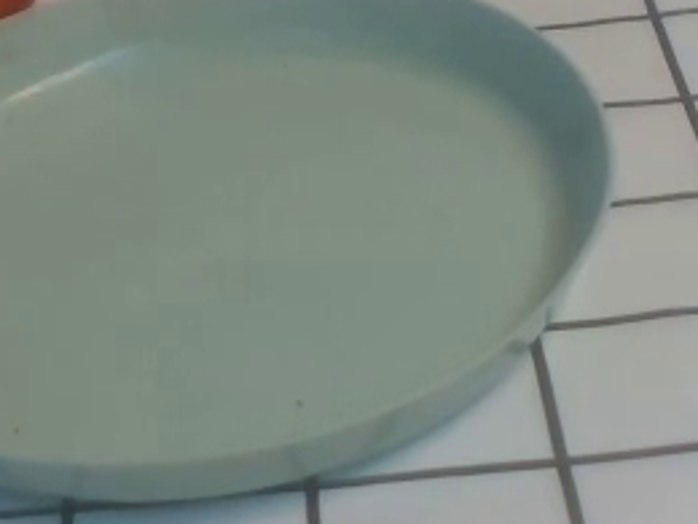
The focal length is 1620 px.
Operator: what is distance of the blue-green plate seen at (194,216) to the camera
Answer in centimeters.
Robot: 40.0 centimeters from the camera.
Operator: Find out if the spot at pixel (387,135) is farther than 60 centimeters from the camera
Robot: No.
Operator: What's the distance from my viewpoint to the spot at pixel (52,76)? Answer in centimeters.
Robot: Close to 44.8 centimeters.
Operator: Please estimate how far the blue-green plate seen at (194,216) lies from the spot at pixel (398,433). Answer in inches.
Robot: About 3.9 inches apart.
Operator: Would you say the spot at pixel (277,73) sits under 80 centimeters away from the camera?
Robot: Yes.
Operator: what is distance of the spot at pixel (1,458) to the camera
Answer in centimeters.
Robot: Roughly 32.0 centimeters from the viewpoint.
